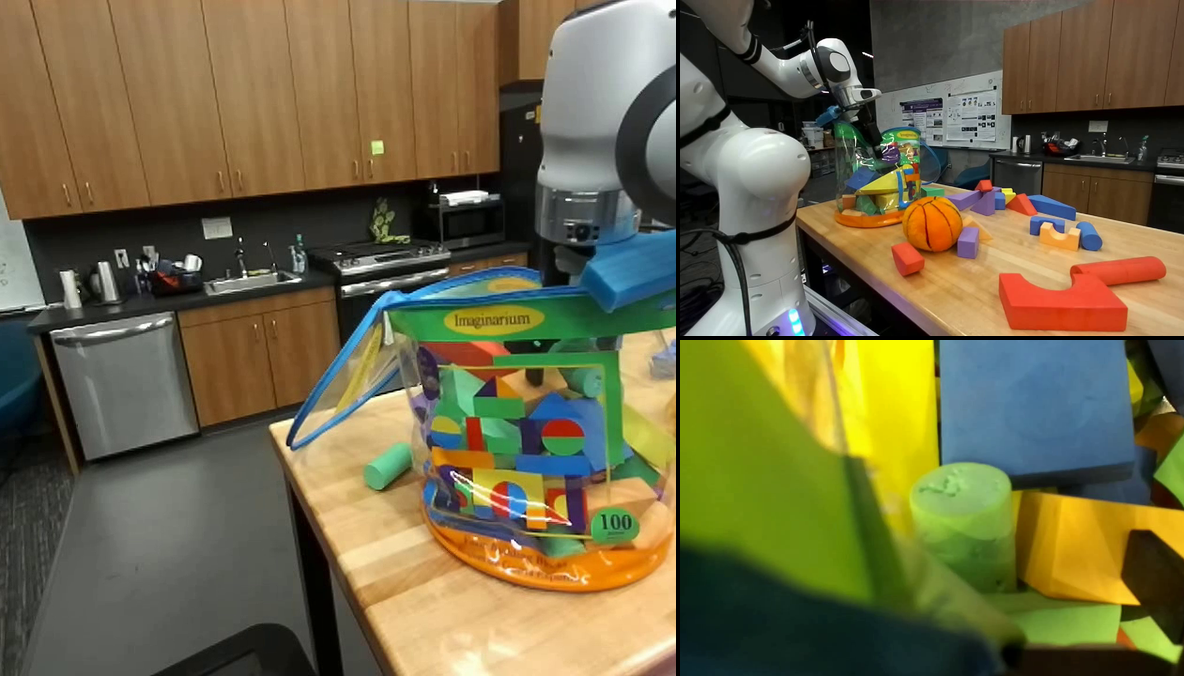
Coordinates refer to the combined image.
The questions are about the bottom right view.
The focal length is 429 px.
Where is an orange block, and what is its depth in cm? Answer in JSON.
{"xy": [1082, 545], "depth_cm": 16.1}
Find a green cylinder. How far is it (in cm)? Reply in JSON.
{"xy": [966, 527], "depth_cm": 15.4}
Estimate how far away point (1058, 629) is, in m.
0.15
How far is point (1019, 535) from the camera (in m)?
0.18
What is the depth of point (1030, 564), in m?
0.17
